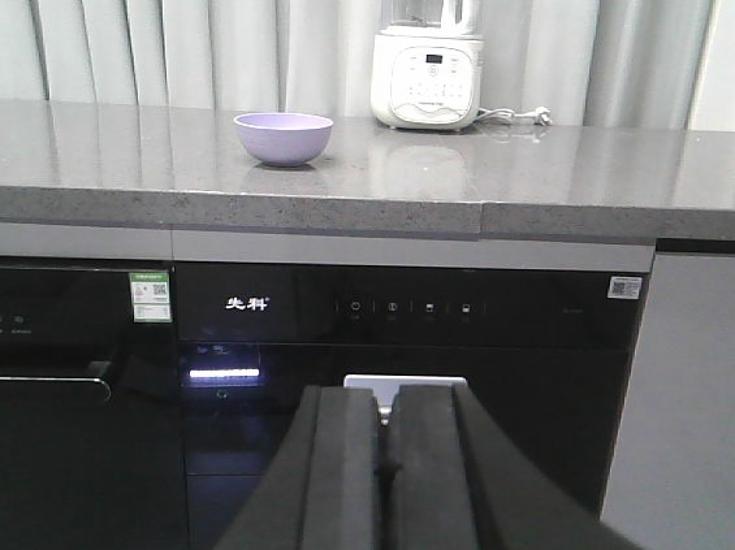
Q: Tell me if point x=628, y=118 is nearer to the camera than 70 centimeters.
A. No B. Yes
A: A
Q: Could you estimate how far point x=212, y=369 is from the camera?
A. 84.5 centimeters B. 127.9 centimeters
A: A
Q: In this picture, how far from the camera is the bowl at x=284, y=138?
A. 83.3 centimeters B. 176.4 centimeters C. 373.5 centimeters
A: A
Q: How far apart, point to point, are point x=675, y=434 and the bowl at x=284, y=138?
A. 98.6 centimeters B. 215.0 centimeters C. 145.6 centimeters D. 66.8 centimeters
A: D
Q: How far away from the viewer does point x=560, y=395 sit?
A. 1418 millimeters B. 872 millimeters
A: B
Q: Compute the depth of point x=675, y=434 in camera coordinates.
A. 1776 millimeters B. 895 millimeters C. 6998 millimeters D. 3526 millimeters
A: B
